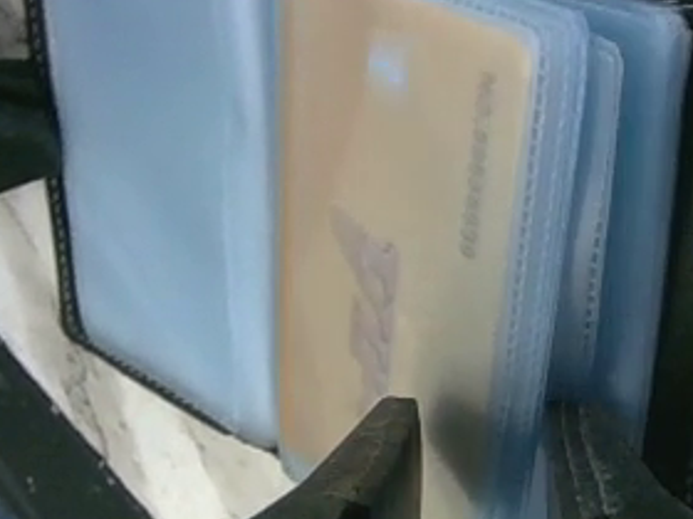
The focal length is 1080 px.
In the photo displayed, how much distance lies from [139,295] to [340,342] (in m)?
0.060

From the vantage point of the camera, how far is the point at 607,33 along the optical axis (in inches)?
4.98

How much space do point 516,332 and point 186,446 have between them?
0.124 meters

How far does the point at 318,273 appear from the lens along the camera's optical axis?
0.568ft

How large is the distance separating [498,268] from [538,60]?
1.11 inches

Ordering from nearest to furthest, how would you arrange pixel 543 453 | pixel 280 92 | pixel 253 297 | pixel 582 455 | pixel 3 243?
pixel 582 455 < pixel 543 453 < pixel 280 92 < pixel 253 297 < pixel 3 243

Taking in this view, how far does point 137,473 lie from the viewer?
0.870 ft

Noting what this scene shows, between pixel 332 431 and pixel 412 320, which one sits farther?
pixel 332 431

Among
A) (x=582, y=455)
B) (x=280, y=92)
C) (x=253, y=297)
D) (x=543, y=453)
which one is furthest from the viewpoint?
(x=253, y=297)

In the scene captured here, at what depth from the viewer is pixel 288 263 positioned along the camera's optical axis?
0.180 metres

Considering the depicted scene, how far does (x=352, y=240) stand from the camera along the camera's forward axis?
6.44 inches

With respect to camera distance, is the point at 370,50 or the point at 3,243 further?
the point at 3,243

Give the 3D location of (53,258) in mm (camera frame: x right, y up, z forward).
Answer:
(-65, 0, 260)

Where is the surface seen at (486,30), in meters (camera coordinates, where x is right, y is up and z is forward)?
(0.017, 0.028, 0.130)

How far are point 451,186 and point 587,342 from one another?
1.08 inches

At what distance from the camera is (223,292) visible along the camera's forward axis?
198mm

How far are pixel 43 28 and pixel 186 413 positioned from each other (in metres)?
0.084

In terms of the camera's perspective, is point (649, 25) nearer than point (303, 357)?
Yes

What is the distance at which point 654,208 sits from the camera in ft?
0.428

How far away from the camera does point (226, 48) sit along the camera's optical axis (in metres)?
0.178

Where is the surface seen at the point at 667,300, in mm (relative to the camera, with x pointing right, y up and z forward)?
(42, -5, 136)

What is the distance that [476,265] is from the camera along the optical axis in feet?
0.466

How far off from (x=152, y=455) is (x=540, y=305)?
0.145 meters
